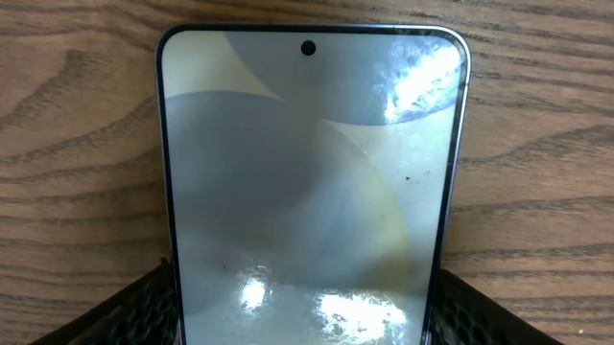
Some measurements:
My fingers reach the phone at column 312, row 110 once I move 2 mm right, 52 mm up and 5 mm forward.
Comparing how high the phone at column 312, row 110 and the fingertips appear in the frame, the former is higher.
